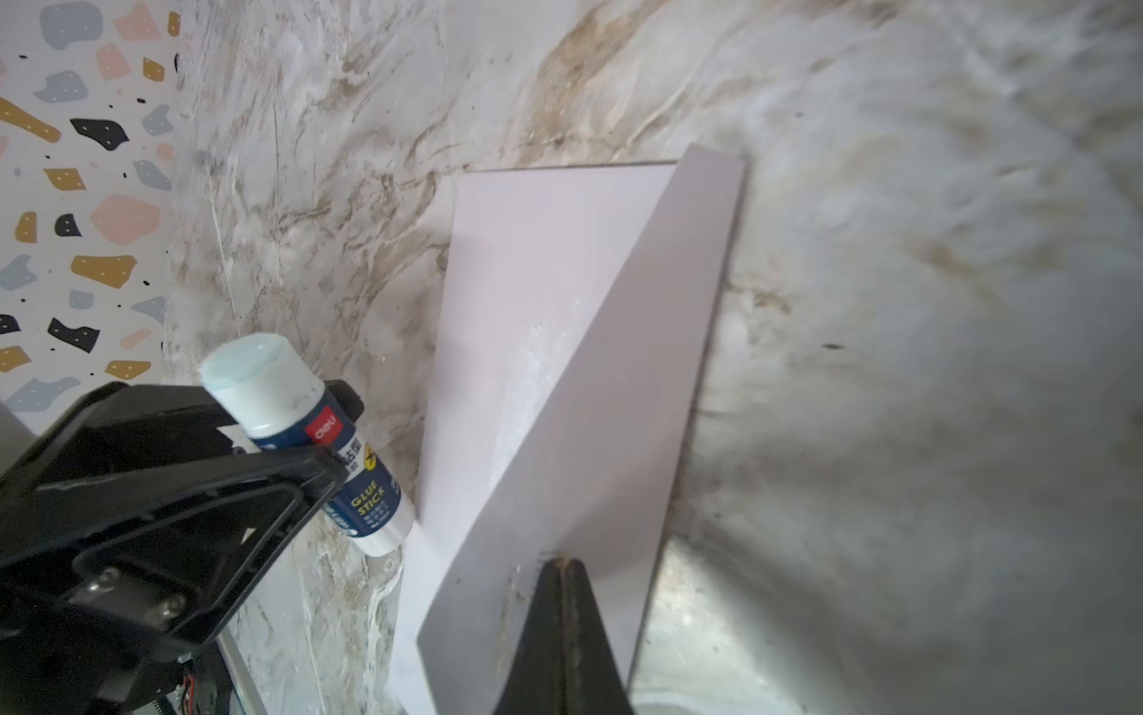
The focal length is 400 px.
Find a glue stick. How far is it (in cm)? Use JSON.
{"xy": [259, 381], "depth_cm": 11.3}
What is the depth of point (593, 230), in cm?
12.4
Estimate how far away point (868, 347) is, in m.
0.084
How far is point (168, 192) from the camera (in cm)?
53.3
